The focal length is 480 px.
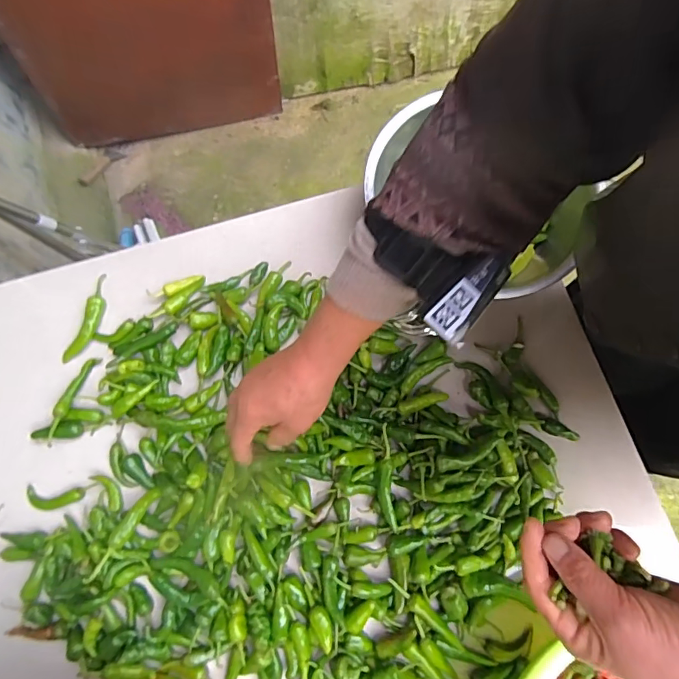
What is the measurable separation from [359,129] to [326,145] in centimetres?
12.5

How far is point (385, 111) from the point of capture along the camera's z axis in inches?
60.50

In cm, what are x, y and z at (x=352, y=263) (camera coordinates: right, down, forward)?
(0.9, -5.6, 35.0)

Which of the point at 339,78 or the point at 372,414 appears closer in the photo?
the point at 372,414

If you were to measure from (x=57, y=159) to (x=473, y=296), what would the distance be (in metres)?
1.470

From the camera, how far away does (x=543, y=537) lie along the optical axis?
309mm

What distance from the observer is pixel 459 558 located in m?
0.516

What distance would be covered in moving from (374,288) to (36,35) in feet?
4.324

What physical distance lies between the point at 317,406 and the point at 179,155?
1.386 m

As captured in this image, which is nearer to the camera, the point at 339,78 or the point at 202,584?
the point at 202,584

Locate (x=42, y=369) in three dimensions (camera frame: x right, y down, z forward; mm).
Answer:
(-388, 39, 624)

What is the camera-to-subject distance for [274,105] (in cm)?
151.8

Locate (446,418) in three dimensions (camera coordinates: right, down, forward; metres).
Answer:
(0.125, 0.092, 0.555)

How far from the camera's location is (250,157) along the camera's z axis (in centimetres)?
148.3

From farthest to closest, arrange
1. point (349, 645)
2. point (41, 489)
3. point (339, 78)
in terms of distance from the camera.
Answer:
point (339, 78) > point (41, 489) > point (349, 645)

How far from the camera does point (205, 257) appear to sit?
0.648m

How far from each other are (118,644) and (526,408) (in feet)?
1.695

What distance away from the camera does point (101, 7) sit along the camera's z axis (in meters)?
1.142

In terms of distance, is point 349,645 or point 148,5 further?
point 148,5

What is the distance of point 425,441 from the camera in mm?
537

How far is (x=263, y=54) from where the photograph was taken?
135.4 cm

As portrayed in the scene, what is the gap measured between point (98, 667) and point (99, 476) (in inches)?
7.76

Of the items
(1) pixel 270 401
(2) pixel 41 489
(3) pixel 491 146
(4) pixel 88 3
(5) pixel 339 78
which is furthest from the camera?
(5) pixel 339 78
